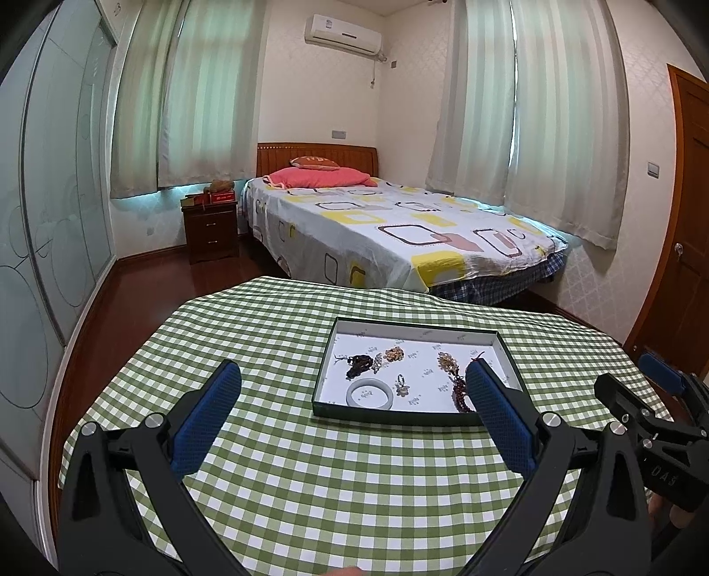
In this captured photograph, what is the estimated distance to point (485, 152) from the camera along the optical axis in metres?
1.716

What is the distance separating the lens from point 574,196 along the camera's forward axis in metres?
1.248

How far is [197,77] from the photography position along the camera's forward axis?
150.2 cm

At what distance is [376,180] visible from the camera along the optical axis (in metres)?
2.693

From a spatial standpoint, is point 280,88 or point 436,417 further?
point 280,88

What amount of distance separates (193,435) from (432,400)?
38.3cm

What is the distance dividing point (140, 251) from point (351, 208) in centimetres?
205.9

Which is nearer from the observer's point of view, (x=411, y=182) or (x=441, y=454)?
(x=441, y=454)

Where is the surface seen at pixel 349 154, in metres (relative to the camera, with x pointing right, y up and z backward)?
(-0.051, 1.423, -2.725)

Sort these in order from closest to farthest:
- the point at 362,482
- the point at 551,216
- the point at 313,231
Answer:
the point at 362,482 → the point at 313,231 → the point at 551,216

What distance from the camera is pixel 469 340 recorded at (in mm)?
510

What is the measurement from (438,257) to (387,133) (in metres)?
2.495

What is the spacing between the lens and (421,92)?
2.134 metres

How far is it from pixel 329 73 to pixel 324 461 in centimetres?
310.9

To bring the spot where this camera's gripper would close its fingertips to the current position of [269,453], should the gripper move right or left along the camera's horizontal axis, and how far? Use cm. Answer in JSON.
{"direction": "left", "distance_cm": 10.7}

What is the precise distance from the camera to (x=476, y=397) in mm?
97

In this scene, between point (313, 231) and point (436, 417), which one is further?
point (313, 231)

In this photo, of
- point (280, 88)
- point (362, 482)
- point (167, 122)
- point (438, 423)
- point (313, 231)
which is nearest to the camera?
point (362, 482)

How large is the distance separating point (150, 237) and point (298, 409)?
2468 mm

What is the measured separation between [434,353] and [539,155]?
171.7 centimetres

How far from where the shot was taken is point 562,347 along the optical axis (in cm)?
50.2

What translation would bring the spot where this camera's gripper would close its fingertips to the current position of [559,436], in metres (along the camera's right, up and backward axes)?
(0.061, -0.010, 0.076)

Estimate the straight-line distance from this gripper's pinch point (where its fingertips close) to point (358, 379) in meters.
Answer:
0.298

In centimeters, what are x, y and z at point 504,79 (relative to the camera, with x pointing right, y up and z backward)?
(110.5, 152.7, -135.0)

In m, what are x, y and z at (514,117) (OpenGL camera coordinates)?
(1.176, 1.237, -1.464)

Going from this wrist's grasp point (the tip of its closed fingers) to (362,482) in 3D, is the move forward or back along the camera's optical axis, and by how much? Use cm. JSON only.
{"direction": "forward", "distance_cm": 13.1}

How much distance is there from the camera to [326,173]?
220.4 cm
